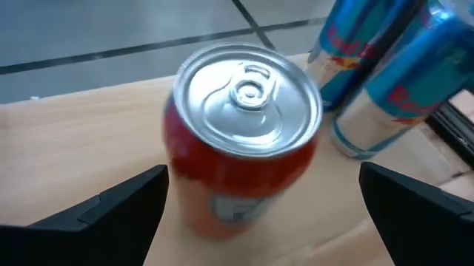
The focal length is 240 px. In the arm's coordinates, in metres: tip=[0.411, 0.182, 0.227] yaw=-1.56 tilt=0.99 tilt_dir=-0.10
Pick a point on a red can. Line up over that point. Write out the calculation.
Red can: pixel (241, 140)
Where the gripper would land: (260, 176)
Error right in the image ≈ -0.014 m
Error up in the image ≈ 0.000 m
Image right, in the arm's axes = (cos(yaw), sin(yaw)) = (cos(-1.56), sin(-1.56)) = (0.011, -1.000)
Image up, in the arm's axes = (-sin(yaw), cos(yaw)) = (1.000, 0.011)
Move = error right × image right + error up × image up = -0.014 × (0.011, -1.000) + 0.000 × (1.000, 0.011) = (0.000, 0.014) m
New position = tip + move = (0.411, 0.182) + (0.000, 0.014) = (0.411, 0.196) m
Distance to move = √(0.000² + 0.014²) = 0.014 m
Lined up to begin with (within 0.02 m)? 0.014 < 0.02, so yes
